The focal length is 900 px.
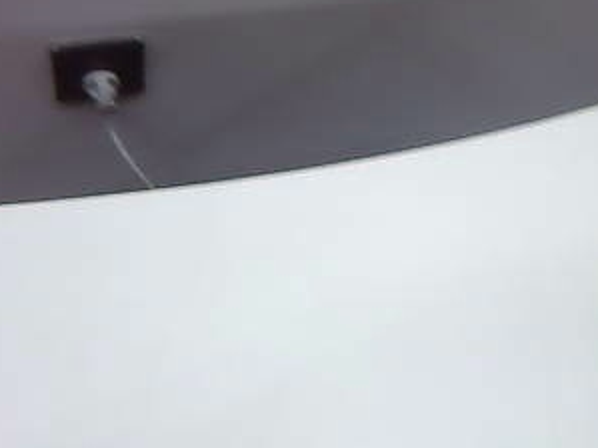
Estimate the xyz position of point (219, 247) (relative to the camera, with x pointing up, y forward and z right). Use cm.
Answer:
(-1.3, 51.1, -4.4)

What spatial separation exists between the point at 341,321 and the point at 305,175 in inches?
3.75

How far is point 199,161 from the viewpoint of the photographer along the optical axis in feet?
3.653

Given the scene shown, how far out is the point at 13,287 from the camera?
485 millimetres

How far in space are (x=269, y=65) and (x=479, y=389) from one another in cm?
59.3

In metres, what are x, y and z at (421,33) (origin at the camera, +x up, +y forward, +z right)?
(0.220, 1.031, 0.139)

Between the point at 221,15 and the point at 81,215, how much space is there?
455 mm

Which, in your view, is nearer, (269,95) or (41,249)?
(41,249)

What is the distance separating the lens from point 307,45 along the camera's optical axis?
0.992 metres

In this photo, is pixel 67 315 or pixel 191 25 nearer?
pixel 67 315

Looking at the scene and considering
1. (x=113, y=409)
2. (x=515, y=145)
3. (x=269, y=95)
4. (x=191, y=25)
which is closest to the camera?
(x=113, y=409)

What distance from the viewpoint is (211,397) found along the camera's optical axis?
468 millimetres

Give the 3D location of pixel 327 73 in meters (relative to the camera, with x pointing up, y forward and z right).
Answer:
(0.174, 1.045, 0.032)

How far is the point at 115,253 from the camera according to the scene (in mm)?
501

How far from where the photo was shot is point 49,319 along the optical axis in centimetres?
47.9

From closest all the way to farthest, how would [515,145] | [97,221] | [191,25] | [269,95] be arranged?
[97,221], [515,145], [191,25], [269,95]

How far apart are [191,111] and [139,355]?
58.9 centimetres

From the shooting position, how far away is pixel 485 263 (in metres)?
0.526

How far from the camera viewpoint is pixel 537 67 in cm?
116.0

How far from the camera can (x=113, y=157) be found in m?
1.060

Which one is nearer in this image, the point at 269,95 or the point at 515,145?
the point at 515,145

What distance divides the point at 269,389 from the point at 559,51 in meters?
0.815

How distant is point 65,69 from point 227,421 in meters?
0.548
